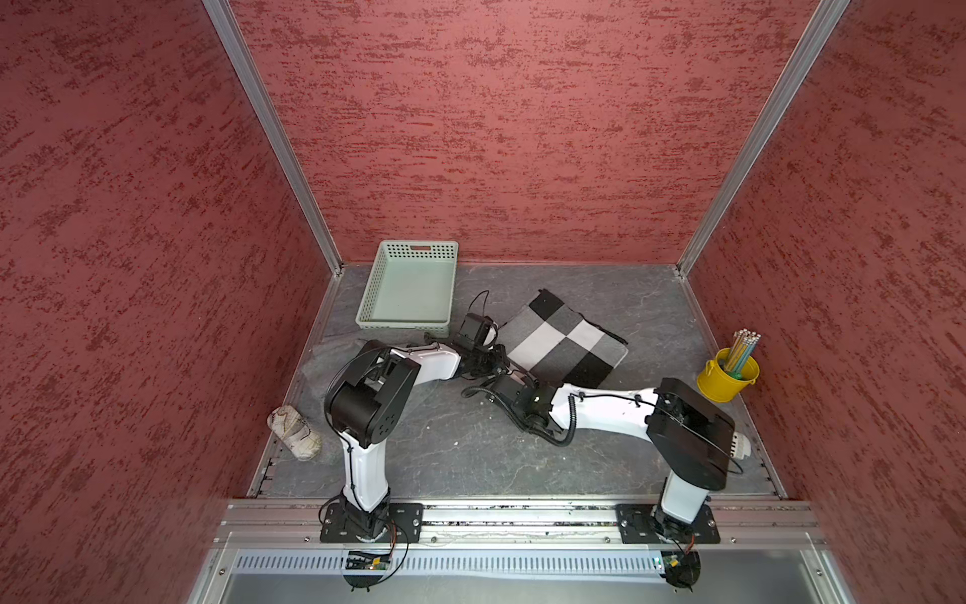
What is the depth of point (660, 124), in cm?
89.3
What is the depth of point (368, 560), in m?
0.732
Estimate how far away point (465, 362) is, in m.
0.741
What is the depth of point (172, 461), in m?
0.636
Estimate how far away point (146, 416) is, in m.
0.587
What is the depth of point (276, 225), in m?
0.944
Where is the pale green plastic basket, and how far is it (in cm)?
(409, 285), 119.6 cm
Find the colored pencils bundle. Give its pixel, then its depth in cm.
(743, 342), 84.8 cm
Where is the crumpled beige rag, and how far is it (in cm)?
(297, 434), 83.8 cm
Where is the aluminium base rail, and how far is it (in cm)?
(240, 524), 76.8 cm
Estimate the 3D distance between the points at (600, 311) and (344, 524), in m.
0.848
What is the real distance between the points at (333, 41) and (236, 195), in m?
0.387
